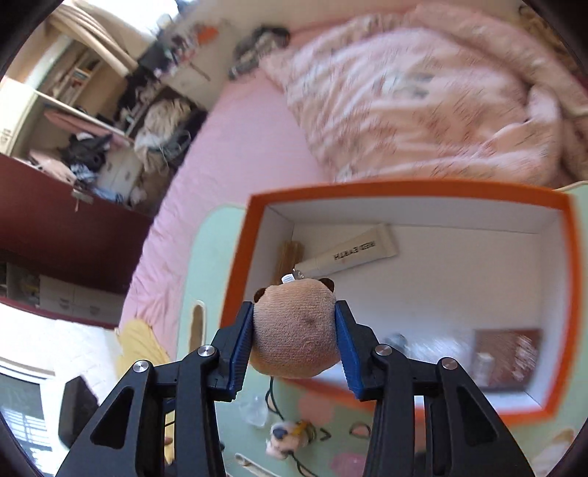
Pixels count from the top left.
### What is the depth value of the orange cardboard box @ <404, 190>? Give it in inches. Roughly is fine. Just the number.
5

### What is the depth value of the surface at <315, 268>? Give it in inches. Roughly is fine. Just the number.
8

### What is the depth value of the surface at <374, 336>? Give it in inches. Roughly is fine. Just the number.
3

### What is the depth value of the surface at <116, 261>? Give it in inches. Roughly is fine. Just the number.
58

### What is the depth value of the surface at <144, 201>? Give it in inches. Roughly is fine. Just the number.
62

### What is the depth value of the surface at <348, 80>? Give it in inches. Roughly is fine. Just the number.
10

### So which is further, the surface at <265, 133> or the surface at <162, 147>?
surface at <162, 147>

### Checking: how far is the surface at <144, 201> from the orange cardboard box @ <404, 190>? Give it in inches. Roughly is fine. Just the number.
78

